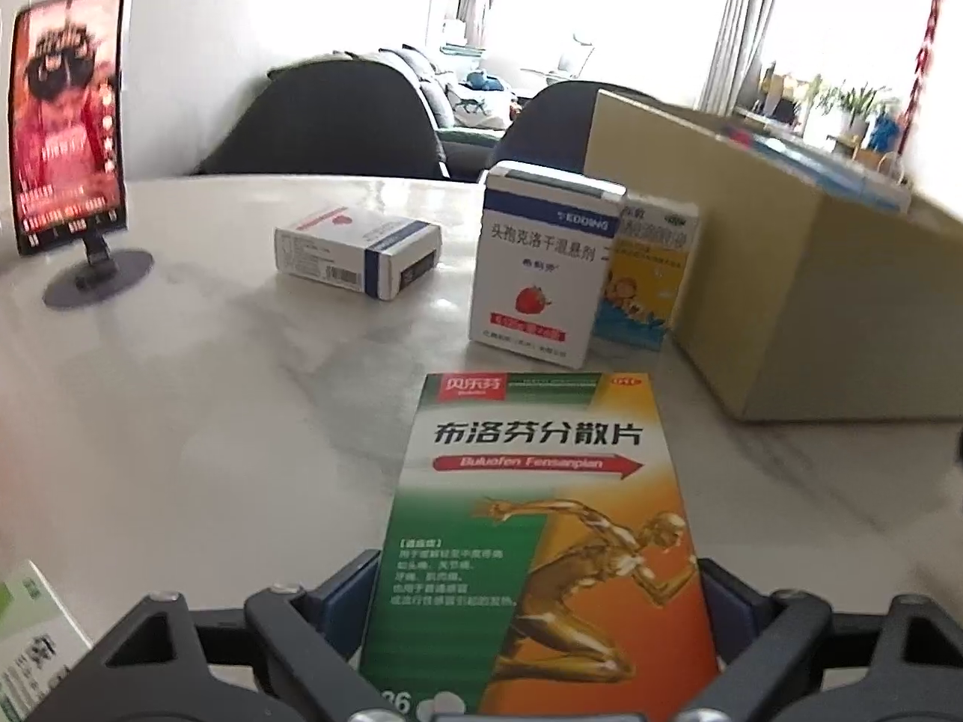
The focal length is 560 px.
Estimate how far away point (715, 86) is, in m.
3.795
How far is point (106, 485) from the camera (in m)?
0.158
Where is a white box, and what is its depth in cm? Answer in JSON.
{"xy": [367, 251], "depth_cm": 27.1}
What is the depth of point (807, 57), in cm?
326.4
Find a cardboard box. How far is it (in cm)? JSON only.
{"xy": [537, 572], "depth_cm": 12.7}
